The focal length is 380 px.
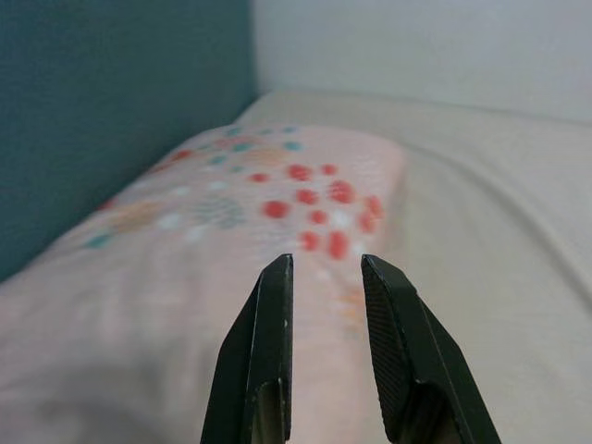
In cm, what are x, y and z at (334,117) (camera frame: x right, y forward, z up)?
(9.1, 80.7, 21.6)

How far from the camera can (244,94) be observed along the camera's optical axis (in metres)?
0.83

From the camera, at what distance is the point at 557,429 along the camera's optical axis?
354 mm

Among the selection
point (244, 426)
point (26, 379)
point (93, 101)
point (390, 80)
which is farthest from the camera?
point (390, 80)

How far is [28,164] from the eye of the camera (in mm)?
370

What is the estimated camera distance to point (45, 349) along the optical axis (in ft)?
0.97

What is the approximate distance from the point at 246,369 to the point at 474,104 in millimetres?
918

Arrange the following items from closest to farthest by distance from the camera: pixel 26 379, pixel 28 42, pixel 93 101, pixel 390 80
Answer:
pixel 26 379 < pixel 28 42 < pixel 93 101 < pixel 390 80

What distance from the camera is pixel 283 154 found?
0.50 m

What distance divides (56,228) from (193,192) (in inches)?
6.03

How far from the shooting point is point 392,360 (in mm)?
78

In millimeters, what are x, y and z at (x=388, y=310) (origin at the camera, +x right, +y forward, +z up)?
(21, 84, -21)

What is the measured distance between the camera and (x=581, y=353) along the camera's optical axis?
0.41m

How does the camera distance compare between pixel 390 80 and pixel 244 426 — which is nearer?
pixel 244 426

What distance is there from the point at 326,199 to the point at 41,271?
0.982ft

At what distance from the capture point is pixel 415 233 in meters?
0.55

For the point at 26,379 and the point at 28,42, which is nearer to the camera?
the point at 26,379

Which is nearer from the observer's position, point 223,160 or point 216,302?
point 216,302

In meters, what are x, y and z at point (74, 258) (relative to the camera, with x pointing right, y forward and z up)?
(-0.210, 0.364, -0.039)

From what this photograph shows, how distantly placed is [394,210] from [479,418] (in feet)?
1.78

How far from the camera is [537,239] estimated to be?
1.749ft

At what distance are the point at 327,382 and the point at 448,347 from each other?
0.866 ft

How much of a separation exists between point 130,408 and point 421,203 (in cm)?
49.1
